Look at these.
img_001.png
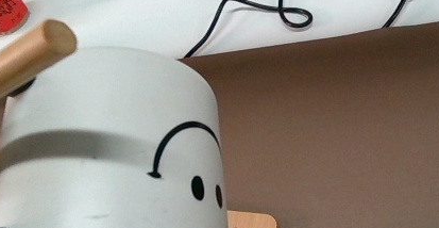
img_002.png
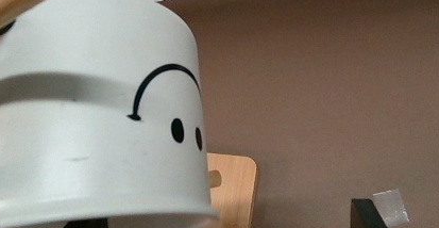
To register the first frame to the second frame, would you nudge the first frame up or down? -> up
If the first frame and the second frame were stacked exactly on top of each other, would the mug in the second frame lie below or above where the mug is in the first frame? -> above
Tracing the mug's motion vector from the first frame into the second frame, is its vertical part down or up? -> up
